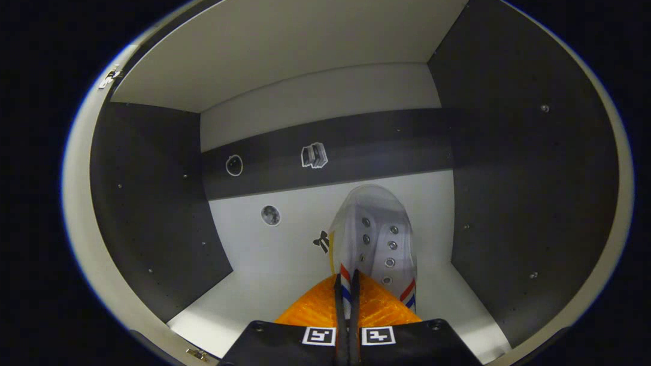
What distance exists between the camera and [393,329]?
0.181 ft

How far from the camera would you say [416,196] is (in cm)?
28.6

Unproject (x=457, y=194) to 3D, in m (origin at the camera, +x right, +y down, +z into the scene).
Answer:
(0.217, 0.019, 0.257)

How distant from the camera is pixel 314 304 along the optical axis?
3.58 inches

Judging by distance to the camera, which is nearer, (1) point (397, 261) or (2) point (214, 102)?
(1) point (397, 261)

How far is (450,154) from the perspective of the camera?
0.265m

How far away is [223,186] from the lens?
0.358 metres

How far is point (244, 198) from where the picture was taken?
350 millimetres

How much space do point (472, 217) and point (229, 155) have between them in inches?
17.58

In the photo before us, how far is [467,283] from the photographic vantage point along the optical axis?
0.202 meters

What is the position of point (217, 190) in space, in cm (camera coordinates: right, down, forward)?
(-23.5, 1.4, 36.3)

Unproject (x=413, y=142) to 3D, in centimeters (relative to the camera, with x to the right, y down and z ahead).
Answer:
(14.1, -7.7, 27.8)

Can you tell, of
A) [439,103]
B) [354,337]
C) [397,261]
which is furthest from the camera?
[439,103]

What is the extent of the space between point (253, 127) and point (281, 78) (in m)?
0.120

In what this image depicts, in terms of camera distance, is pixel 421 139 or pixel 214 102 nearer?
pixel 421 139

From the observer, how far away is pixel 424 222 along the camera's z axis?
0.944ft

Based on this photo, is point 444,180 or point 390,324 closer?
point 390,324

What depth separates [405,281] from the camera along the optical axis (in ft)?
0.418

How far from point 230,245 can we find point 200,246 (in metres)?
0.075

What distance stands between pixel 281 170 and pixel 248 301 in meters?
0.284

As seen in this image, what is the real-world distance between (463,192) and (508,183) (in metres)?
0.120

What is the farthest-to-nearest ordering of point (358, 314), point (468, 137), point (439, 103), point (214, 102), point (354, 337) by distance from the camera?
point (214, 102) > point (439, 103) > point (468, 137) > point (358, 314) > point (354, 337)

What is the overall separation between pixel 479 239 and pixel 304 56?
16.03 inches
